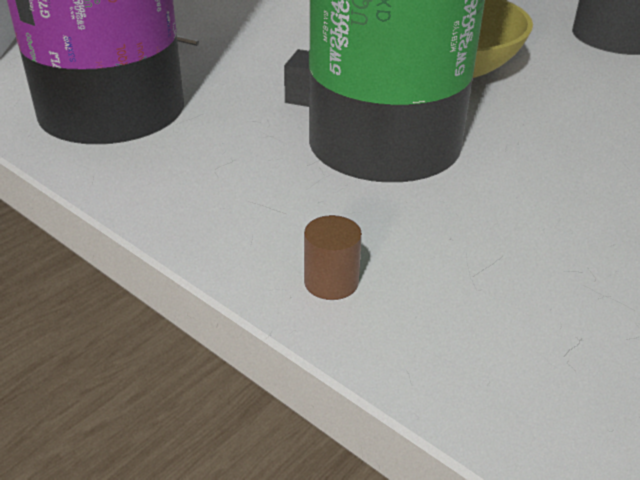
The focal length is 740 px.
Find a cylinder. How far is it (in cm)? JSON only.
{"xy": [332, 257], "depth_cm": 26.5}
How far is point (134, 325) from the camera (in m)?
1.33
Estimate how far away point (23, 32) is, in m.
0.34
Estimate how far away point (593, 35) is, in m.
0.46
